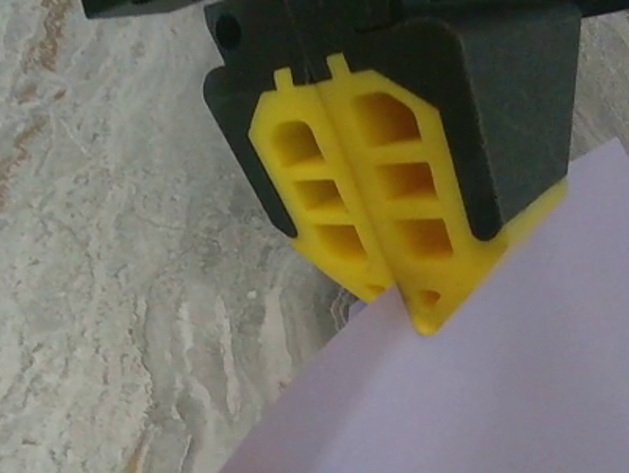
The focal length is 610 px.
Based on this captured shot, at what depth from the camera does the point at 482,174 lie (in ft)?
0.324

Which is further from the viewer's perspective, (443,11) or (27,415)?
(27,415)

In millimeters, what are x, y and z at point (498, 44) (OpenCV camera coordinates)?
(27, -28, 96)

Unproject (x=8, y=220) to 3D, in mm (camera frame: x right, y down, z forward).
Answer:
(-84, -5, 162)

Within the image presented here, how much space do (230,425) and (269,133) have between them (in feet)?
0.246

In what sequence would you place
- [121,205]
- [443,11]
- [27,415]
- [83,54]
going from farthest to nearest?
1. [83,54]
2. [121,205]
3. [27,415]
4. [443,11]

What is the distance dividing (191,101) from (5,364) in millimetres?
102

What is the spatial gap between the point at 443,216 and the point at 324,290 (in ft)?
0.242

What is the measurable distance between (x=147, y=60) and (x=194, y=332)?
10.0 cm

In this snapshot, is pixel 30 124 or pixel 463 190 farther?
pixel 30 124

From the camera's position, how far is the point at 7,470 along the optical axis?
0.129 meters

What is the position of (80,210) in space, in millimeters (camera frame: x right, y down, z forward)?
(-66, -7, 170)

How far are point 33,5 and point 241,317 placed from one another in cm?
13.2

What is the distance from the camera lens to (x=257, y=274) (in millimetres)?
173

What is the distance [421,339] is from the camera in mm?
142

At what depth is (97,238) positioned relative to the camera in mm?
166

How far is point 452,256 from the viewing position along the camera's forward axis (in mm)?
113

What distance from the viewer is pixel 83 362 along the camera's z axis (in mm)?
147

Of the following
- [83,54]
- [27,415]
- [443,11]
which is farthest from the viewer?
[83,54]

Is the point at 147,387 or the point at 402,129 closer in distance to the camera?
the point at 402,129

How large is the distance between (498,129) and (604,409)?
4.43 inches

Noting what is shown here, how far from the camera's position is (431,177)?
111 mm

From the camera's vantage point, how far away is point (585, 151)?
23.8 centimetres
